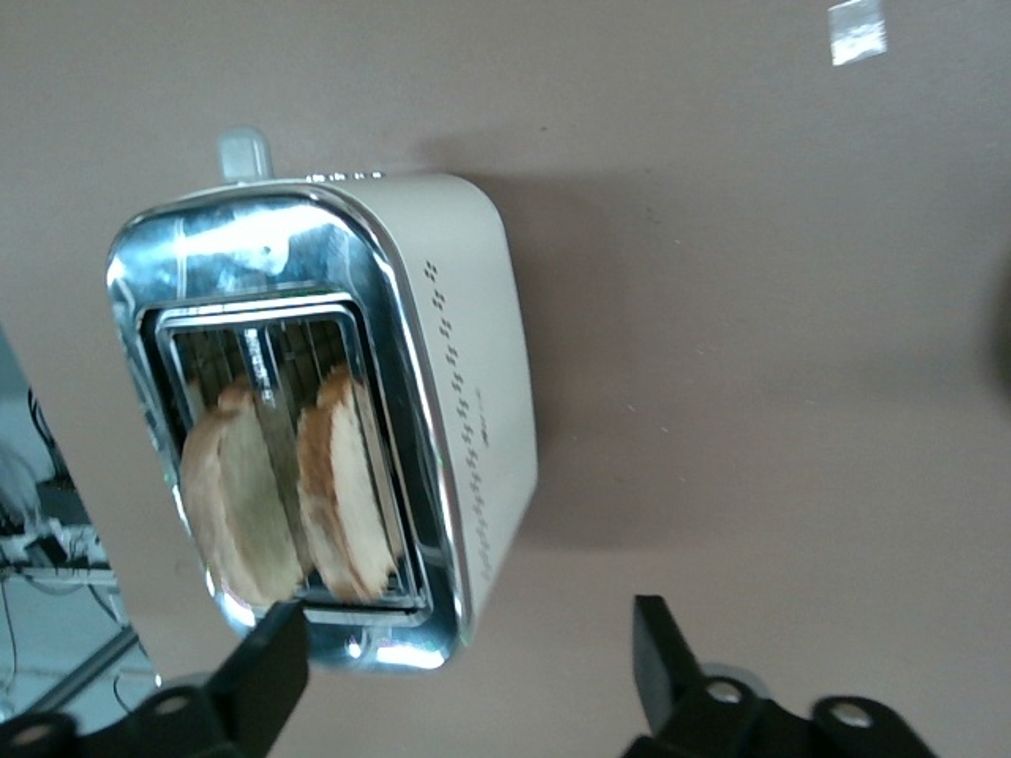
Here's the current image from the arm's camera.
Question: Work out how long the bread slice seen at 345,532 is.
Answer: Measured end to end, the bread slice seen at 345,532 is approximately 9.1 centimeters.

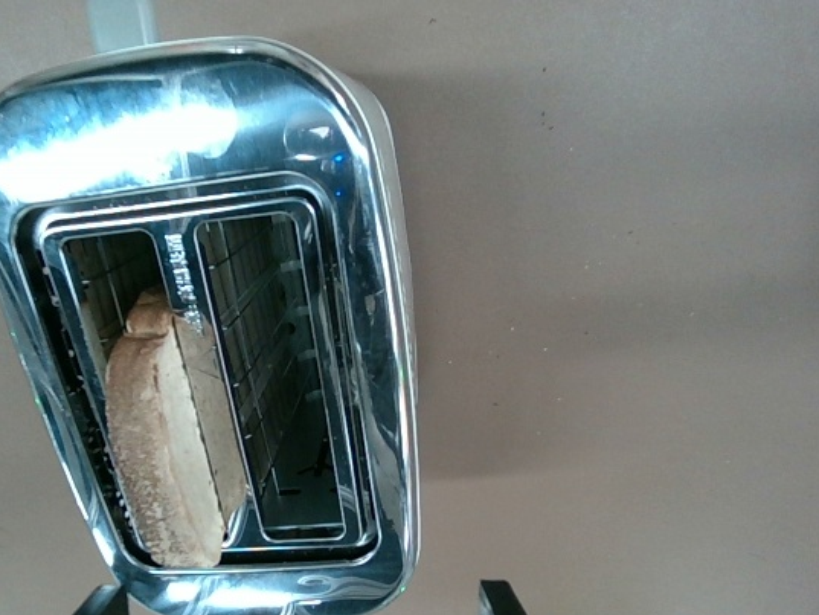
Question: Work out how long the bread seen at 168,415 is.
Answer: Measured end to end, the bread seen at 168,415 is approximately 10.7 centimeters.

